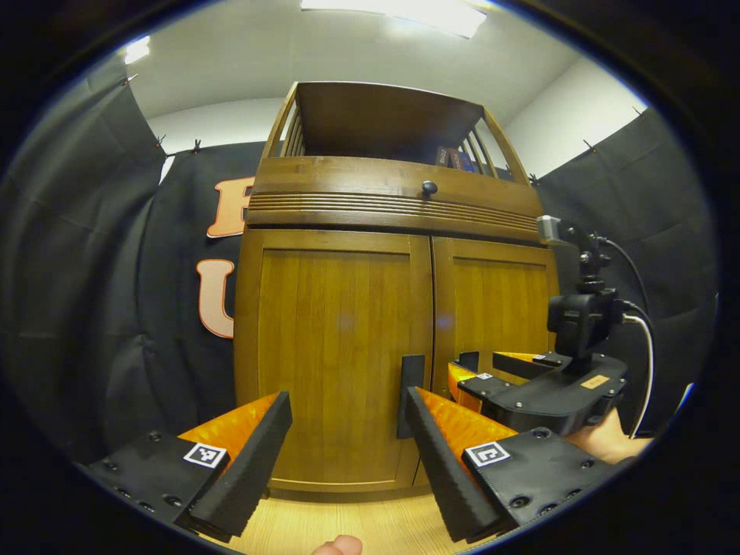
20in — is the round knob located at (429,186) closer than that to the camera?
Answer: Yes.
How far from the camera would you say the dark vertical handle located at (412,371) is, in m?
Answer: 0.282m.
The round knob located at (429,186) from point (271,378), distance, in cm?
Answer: 36.6cm.
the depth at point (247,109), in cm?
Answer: 98.0cm.
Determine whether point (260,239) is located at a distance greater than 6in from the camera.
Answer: Yes.
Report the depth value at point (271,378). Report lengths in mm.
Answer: 269mm.
